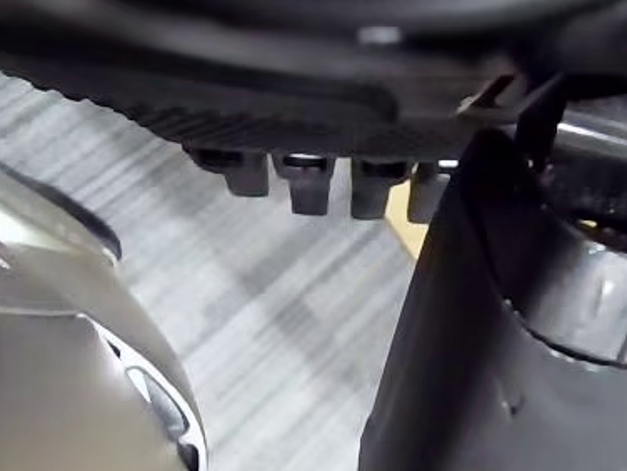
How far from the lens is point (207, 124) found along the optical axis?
0.07 m

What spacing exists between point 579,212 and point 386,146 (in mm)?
29

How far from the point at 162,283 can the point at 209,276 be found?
0.06 meters

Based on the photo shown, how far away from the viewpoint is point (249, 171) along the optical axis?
0.12m

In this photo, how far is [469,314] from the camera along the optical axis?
1.99 inches

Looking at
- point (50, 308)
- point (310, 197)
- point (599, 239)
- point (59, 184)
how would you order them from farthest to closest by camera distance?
point (59, 184) > point (50, 308) > point (310, 197) > point (599, 239)

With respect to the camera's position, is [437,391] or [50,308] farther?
[50,308]

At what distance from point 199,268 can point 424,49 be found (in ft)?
2.11

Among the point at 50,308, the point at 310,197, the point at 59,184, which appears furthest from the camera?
the point at 59,184

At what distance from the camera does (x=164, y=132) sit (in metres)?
0.09

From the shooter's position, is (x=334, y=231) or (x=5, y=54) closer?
(x=5, y=54)

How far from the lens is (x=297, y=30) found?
46 millimetres

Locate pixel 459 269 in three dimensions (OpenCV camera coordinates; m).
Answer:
(0.016, 0.004, 0.053)

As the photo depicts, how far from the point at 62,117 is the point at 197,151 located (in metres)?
0.56

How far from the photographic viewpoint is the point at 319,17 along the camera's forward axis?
0.04 m

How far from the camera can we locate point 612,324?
0.140ft

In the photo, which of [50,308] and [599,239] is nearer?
[599,239]

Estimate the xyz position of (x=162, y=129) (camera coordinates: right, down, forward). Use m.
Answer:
(-0.023, -0.016, 0.083)

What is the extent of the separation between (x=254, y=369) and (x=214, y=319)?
94mm

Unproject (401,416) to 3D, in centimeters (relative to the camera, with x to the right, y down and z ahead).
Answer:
(1.1, 2.3, 6.1)

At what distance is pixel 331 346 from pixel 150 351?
0.55 metres

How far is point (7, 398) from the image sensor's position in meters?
0.16

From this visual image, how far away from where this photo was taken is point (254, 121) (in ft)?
0.22
